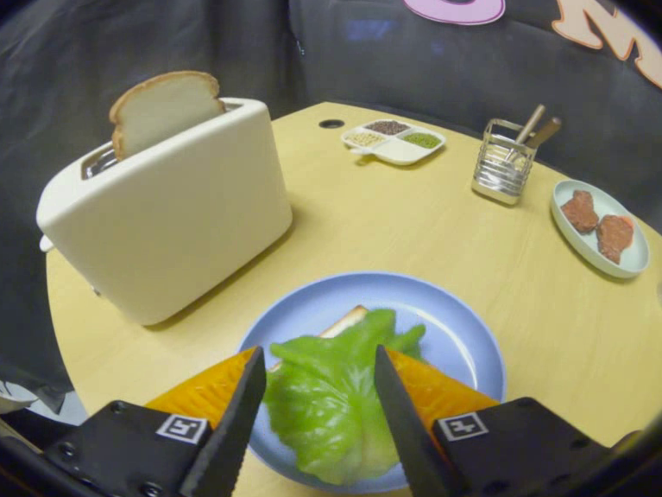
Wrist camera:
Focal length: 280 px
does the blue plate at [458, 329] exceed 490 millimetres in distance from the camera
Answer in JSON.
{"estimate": false}
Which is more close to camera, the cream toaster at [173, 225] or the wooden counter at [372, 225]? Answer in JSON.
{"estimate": "cream toaster"}
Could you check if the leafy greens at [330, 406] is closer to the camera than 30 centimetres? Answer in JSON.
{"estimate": true}
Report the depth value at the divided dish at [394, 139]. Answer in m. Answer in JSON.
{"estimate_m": 0.441}
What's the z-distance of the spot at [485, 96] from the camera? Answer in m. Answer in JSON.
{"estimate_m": 0.469}
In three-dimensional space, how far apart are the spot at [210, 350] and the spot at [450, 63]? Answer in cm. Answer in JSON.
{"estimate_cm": 72.9}
